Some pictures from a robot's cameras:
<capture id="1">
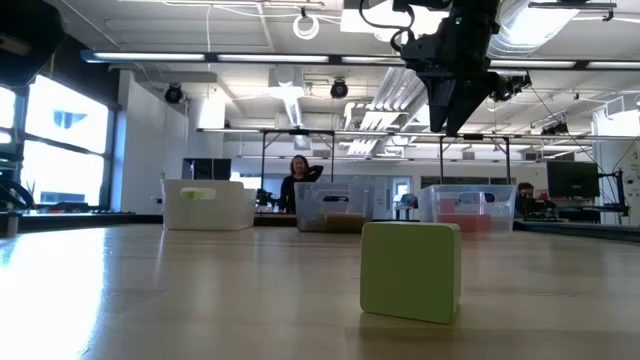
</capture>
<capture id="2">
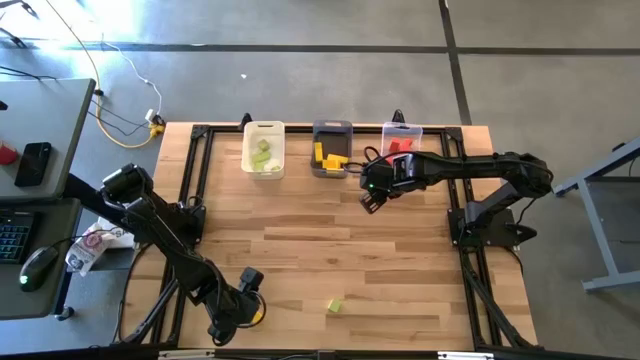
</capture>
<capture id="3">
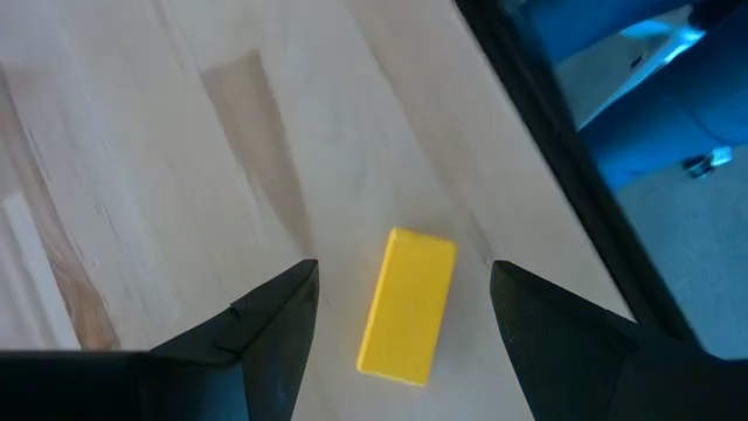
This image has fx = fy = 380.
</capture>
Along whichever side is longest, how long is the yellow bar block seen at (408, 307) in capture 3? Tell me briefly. I'd guess 2.4 in.
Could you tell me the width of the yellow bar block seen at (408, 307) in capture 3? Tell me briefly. Maybe 1.1 in.
